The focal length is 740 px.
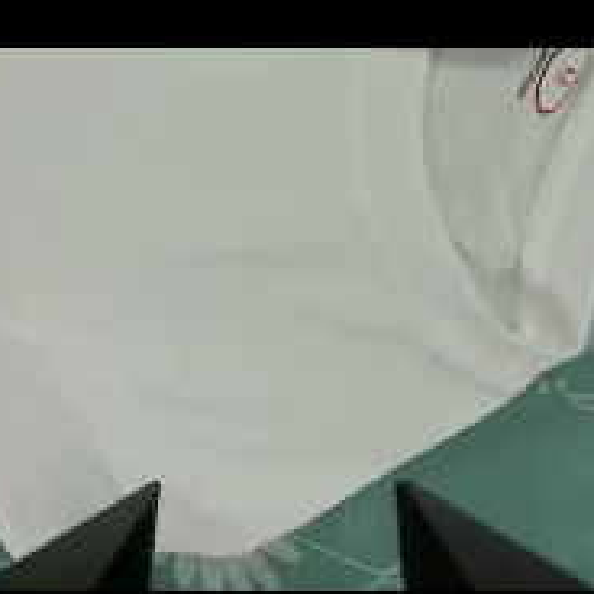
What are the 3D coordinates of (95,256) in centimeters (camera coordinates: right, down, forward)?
(-9.8, -2.0, 35.9)

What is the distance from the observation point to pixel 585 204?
261 mm

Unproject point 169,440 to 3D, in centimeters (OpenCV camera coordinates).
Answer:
(-6.6, 7.4, 37.6)

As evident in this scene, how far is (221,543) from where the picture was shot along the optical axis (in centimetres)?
38.3

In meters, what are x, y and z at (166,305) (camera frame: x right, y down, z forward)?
(-0.062, 0.004, 0.350)

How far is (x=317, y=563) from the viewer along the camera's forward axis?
359mm

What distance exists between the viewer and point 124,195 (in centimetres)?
34.1

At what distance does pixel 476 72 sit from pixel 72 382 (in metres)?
0.254

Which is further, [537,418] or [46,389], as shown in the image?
[46,389]

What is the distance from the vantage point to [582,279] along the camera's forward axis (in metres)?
0.268

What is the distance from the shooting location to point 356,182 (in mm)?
293

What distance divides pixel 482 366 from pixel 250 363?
4.20 inches

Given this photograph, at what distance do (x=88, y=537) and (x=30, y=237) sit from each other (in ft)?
0.830

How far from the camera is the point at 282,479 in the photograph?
1.158 feet

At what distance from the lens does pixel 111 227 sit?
35.0 centimetres

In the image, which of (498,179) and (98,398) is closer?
(498,179)

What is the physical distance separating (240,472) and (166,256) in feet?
0.370

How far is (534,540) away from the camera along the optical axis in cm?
30.4

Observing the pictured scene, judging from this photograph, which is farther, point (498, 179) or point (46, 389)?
point (46, 389)

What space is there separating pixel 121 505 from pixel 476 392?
6.65 inches

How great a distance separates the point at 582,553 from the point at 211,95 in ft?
0.787
